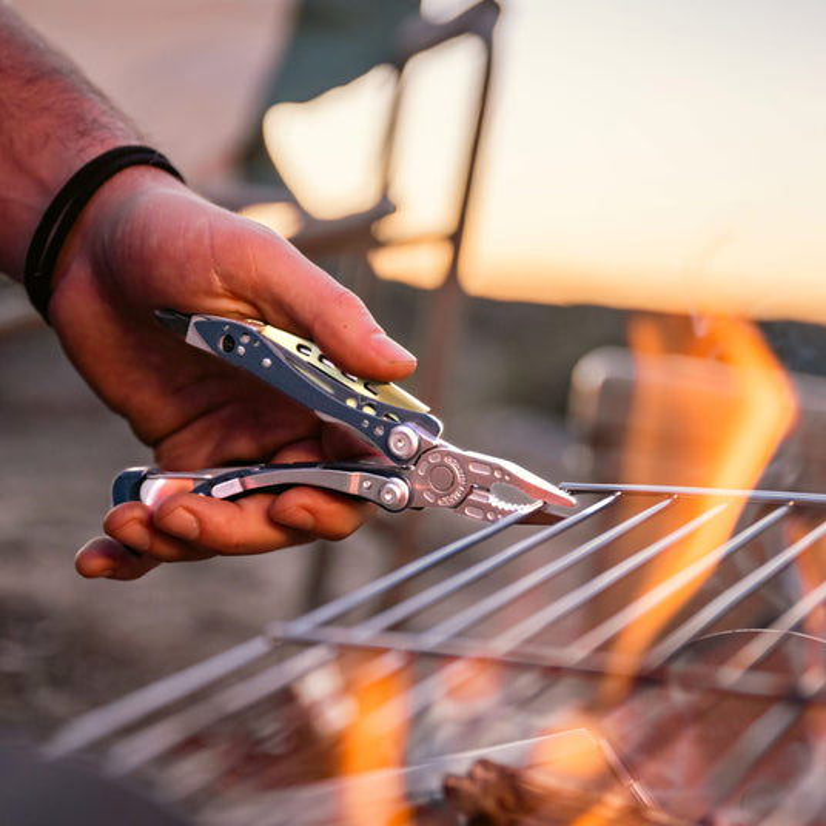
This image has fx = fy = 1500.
Tell me the actual length of the wire cutter. A rough figure will do. Use a full sentence. -> End to end, the wire cutter spans about 150 mm.
length the black bracelet please
A rough figure will do. Use a full sentence. -> Measured end to end, the black bracelet is approximately 70 mm.
Find the real distance, not the image one, between the black bracelet at (71, 213) and the wire cutter at (358, 412). A rough figure will do. Use a full sentence. -> The distance of the black bracelet at (71, 213) from the wire cutter at (358, 412) is about 183 mm.
